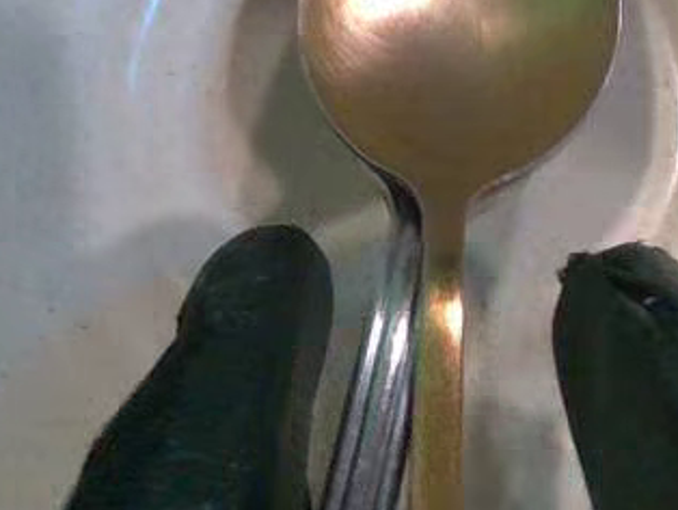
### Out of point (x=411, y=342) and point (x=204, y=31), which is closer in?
point (x=411, y=342)

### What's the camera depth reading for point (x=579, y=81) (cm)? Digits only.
12.3

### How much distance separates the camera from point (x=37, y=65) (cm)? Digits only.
12.4

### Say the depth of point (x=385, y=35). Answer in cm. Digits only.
12.2

